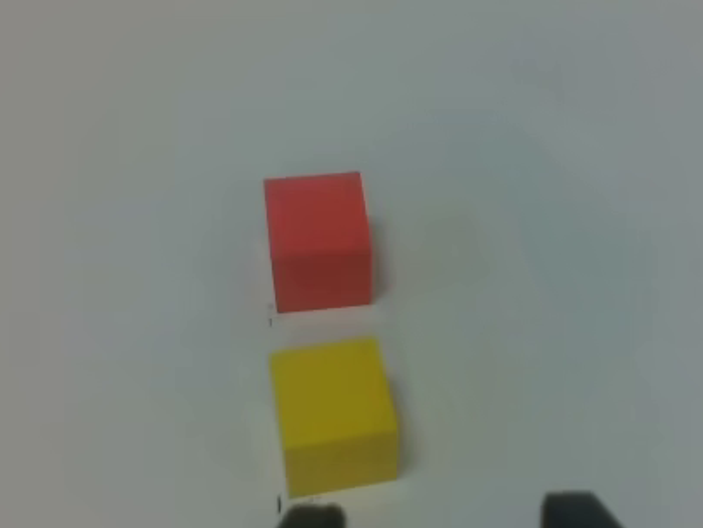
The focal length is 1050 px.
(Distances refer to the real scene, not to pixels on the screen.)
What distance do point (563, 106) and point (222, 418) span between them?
244 millimetres

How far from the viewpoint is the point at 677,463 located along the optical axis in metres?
0.404

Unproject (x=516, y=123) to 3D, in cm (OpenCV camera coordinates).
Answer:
(8.3, -7.0, 52.5)

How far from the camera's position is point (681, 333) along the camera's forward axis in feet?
1.455

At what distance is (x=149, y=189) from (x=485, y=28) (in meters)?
0.208

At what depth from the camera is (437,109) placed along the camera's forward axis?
529 millimetres

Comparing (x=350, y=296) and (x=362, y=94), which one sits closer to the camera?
(x=350, y=296)

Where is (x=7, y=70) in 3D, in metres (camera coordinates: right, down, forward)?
(-0.169, -0.096, 0.535)

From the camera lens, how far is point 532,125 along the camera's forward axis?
524 millimetres

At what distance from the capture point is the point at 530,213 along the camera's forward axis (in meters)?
0.486

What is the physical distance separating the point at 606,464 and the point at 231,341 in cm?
15.8

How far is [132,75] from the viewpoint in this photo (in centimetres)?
53.7

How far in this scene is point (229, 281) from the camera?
0.455 metres

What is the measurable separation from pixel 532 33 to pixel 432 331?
21.0 centimetres

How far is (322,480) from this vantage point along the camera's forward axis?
383 mm

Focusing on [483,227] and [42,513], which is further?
[483,227]

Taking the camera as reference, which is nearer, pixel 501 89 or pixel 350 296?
pixel 350 296

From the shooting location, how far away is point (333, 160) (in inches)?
19.83

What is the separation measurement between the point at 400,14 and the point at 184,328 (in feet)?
0.770

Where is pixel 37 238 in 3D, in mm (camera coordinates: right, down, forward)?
(-135, -11, 465)

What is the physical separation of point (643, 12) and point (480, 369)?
263 mm
